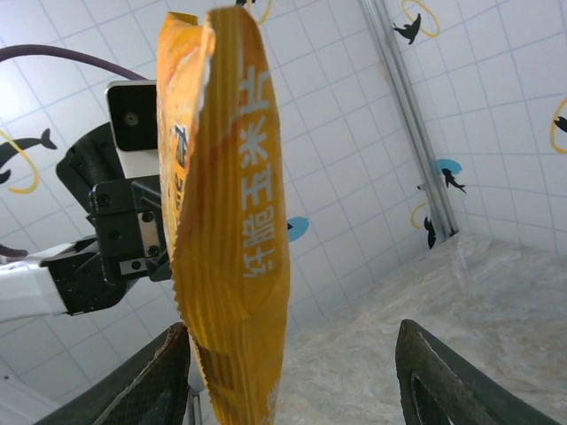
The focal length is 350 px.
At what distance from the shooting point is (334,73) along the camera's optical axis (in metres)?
0.763

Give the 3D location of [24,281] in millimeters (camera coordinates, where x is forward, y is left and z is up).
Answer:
(309, 236, -61)

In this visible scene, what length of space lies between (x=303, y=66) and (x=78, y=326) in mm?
699

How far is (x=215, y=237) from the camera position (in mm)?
66

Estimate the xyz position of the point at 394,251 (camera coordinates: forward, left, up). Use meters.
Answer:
(0.878, -0.273, -0.096)

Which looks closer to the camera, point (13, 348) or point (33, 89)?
point (33, 89)

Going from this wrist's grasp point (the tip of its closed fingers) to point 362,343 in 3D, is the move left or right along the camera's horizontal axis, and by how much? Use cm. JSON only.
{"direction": "right", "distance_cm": 13.7}

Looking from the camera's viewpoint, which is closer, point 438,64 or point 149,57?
point 149,57

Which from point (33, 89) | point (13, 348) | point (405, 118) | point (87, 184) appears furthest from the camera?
point (405, 118)

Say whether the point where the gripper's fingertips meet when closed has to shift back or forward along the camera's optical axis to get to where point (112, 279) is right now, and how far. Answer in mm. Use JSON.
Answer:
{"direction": "forward", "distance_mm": 129}

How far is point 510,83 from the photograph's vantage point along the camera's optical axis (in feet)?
1.910

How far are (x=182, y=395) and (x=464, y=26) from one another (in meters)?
0.726

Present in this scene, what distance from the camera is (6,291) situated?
313mm

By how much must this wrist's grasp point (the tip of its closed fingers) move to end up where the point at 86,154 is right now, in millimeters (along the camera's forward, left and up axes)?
(185, 165, 82)

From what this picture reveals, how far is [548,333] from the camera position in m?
0.488

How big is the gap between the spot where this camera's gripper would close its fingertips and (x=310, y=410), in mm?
526

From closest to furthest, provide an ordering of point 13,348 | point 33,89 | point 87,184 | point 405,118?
point 87,184, point 33,89, point 13,348, point 405,118

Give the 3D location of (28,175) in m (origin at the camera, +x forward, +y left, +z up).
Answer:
(0.616, 0.464, 0.067)

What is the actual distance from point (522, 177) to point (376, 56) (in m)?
0.401

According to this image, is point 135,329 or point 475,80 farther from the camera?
point 135,329

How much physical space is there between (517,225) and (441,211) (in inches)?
7.45

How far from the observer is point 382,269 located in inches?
34.39

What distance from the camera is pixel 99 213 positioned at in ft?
0.699

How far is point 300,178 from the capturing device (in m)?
0.774

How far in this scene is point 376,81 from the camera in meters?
0.795

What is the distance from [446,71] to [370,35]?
19.5cm

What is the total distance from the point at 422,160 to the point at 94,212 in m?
0.778
